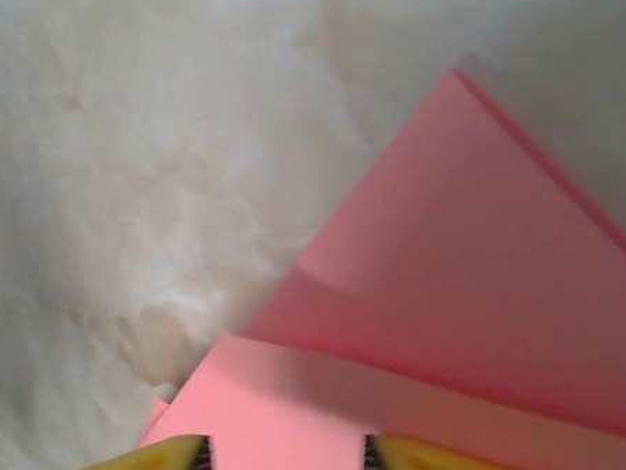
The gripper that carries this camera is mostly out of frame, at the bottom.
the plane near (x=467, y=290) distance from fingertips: 4.1 centimeters
